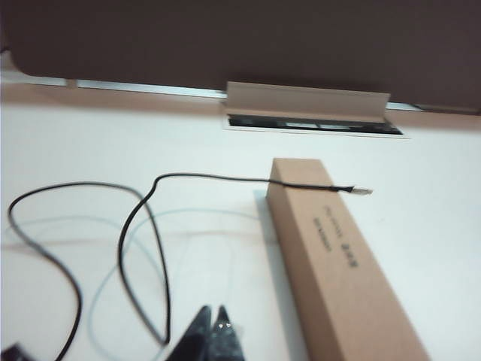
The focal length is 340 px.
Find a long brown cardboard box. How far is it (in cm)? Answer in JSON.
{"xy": [353, 317], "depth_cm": 26.5}
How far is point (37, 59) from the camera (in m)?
0.671
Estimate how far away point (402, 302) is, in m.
0.368
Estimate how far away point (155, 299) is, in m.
0.329
